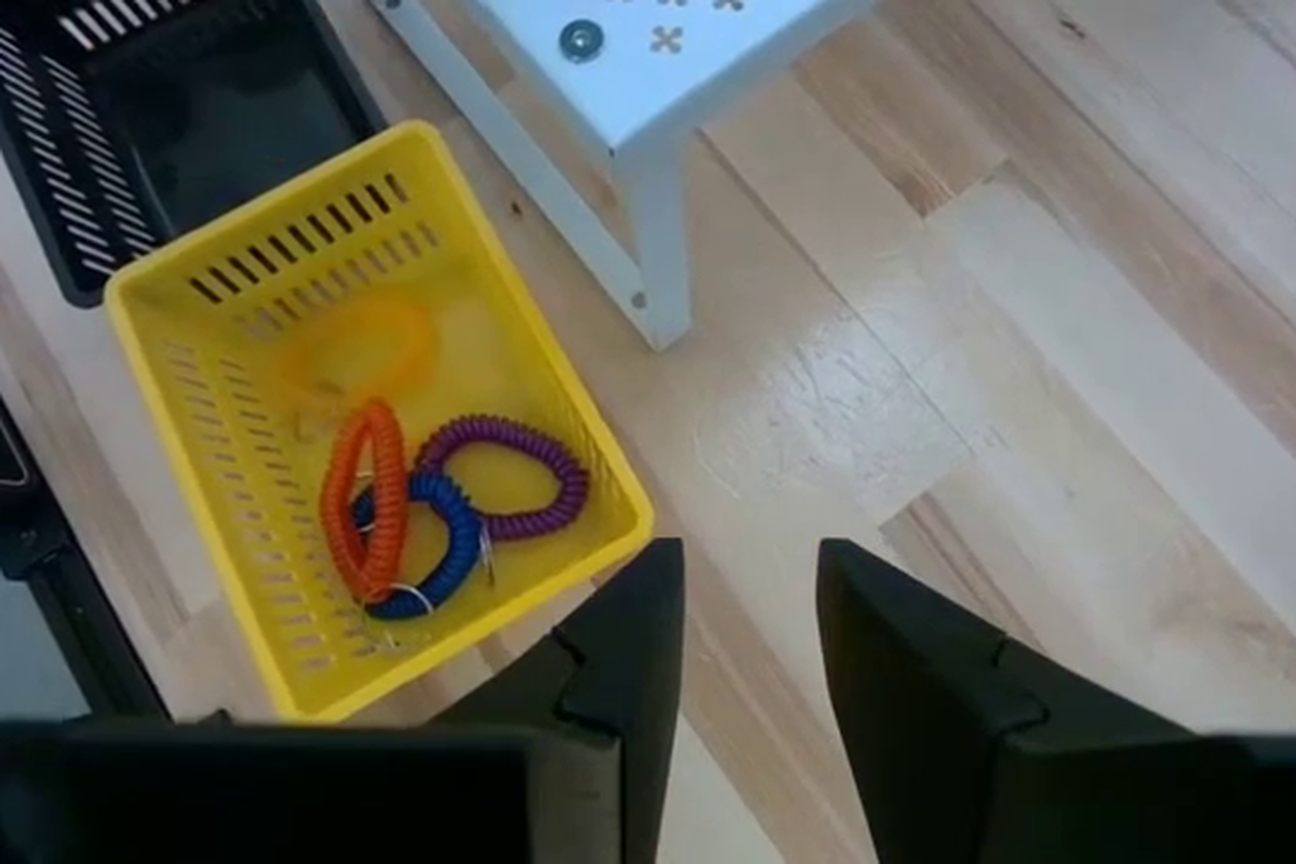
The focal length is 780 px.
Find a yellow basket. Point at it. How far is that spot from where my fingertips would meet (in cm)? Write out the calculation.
Where the fingertips would meet: pixel (752, 569), depth ≈ 10.9 cm
Yellow basket: pixel (370, 236), depth ≈ 27.3 cm
Forward = object depth - fingertip depth = 27.3 - 10.9 = 16.4 cm
Right of the fingertips ≈ -11.8 cm
Down from the fingertips ≈ -8.9 cm
Distance = sqrt(forward^2 + right^2 + down^2) = sqrt(16.4^2 + (-11.8)^2 + (-8.9)^2) = 22.1 cm
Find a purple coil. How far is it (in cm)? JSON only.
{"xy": [471, 430], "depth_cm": 27.3}
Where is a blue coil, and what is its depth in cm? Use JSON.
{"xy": [433, 490], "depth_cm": 25.7}
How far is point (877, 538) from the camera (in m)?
0.27
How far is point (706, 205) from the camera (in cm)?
29.9
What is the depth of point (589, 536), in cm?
26.9
